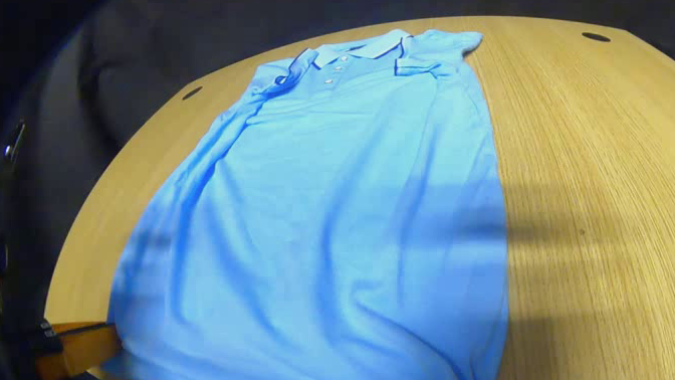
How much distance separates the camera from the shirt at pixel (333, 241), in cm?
19.5 cm
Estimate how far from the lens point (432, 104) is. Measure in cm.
27.5 cm
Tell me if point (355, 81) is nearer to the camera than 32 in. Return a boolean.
true
